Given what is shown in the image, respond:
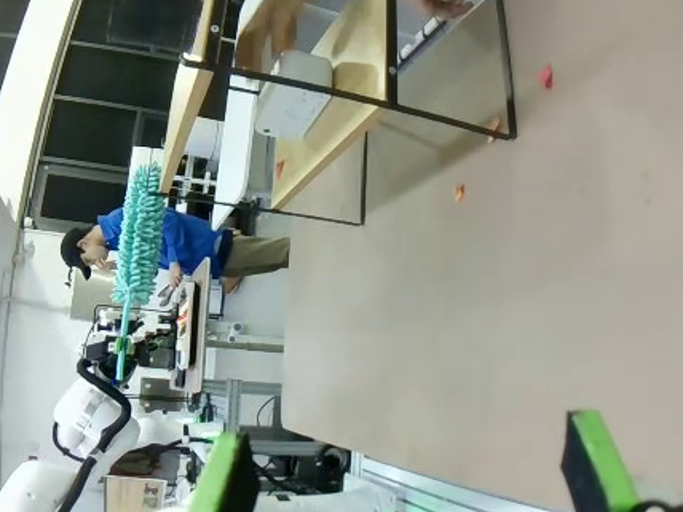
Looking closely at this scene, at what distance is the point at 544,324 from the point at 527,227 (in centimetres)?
10.0

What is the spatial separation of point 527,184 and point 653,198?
165mm

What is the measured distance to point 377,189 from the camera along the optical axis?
898mm

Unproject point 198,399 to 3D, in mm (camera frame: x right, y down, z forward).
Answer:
(-662, 664, 2588)

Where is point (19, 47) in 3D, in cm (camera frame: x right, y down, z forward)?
(-318.2, -210.8, 492.7)

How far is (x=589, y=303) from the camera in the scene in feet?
1.505

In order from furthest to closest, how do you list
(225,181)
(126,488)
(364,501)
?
(126,488)
(225,181)
(364,501)

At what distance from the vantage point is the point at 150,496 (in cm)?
275.8

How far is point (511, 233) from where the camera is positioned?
572mm

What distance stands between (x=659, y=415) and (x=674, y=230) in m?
0.136

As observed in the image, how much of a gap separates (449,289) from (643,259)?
0.933ft

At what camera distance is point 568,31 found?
1.679 feet

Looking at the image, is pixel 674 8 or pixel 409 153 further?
pixel 409 153

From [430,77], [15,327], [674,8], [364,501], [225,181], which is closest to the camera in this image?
[674,8]

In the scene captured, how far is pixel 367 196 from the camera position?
931mm

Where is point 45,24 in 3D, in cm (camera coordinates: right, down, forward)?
(-294.7, -234.3, 499.8)

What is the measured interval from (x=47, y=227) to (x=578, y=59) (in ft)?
18.547

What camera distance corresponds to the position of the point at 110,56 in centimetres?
535.9

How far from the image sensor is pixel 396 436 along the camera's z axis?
0.733m

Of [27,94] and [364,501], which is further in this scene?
[27,94]

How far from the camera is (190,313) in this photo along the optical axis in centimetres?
243.2

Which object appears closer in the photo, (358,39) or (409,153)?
(358,39)

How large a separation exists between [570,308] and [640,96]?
19.1 cm
